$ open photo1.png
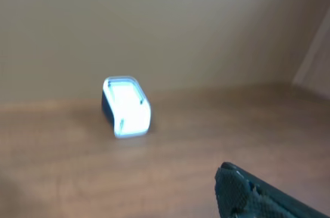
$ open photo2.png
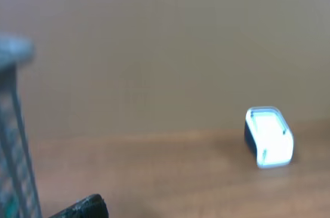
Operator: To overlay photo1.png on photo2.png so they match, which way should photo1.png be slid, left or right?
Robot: Right.
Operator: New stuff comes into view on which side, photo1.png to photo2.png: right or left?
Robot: Left.
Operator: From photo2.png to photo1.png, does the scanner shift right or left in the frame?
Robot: Left.
